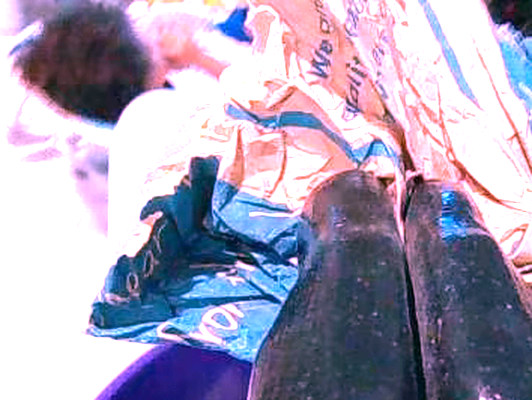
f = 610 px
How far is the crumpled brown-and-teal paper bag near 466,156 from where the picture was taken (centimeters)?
11.8 cm

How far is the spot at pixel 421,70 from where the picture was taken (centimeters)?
12.7 cm

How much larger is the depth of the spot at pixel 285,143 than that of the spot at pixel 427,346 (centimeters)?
5.9 cm

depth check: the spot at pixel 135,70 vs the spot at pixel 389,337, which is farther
the spot at pixel 135,70

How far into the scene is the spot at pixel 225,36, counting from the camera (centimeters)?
113.8 cm

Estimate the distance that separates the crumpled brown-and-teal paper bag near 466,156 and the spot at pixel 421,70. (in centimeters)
2.3 cm

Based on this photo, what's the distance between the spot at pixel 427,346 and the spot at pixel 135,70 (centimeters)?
86.1 cm

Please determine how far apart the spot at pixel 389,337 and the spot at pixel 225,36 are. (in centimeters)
112.7 cm

